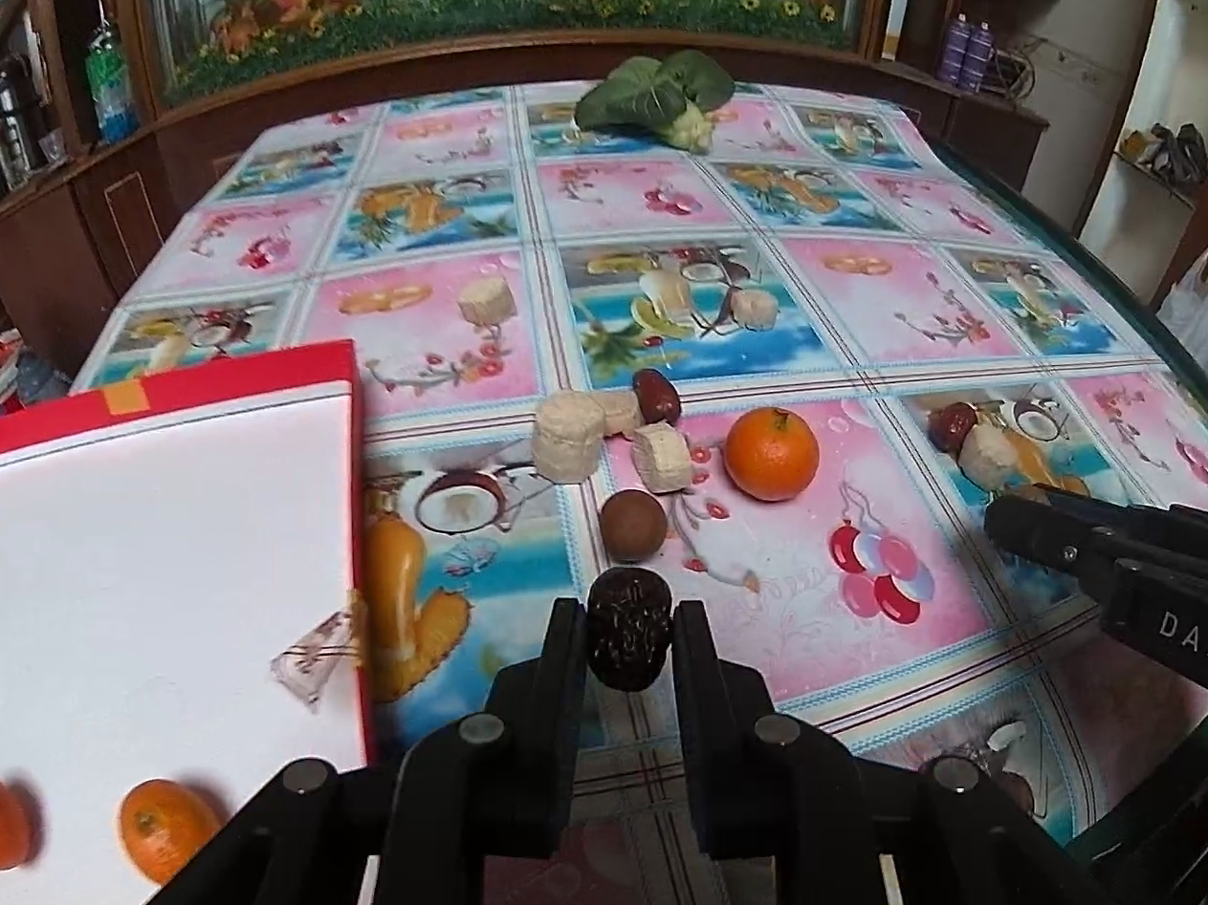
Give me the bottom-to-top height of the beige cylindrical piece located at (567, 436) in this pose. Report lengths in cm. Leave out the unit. 2.5
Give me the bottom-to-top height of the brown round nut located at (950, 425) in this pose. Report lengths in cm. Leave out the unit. 1.5
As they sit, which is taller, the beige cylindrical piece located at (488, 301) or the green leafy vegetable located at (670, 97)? green leafy vegetable
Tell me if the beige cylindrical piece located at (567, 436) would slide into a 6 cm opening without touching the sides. Yes.
